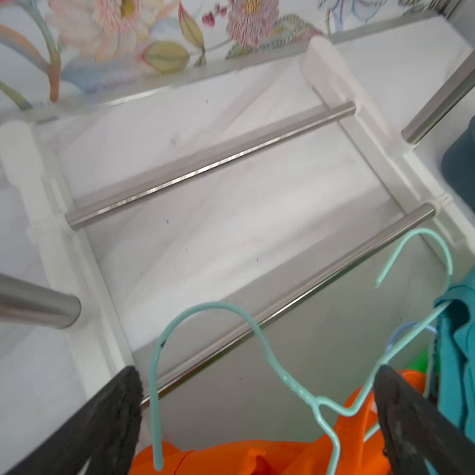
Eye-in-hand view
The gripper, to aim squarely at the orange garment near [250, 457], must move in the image down.
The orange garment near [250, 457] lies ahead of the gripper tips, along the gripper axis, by 1.3 cm.
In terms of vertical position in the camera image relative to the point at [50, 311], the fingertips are further down.
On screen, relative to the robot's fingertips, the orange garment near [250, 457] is lower.
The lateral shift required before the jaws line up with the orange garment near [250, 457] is 0.4 cm left.
